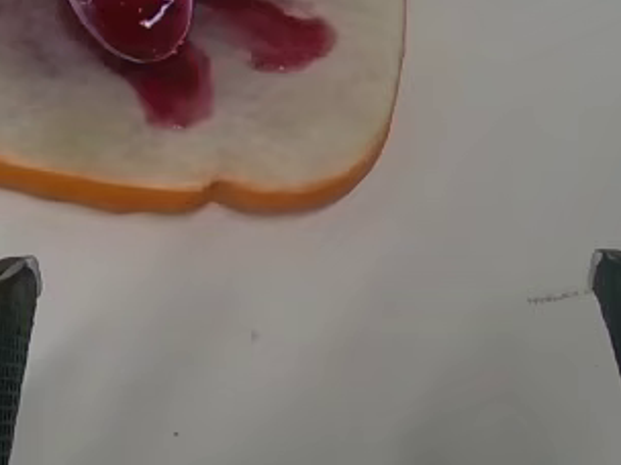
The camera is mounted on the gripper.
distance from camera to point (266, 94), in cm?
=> 17.2 cm
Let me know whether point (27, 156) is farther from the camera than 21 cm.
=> nope
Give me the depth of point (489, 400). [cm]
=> 14.8 cm
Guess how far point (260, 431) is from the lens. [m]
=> 0.141 m
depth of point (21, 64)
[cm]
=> 16.8 cm
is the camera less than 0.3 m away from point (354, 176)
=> yep
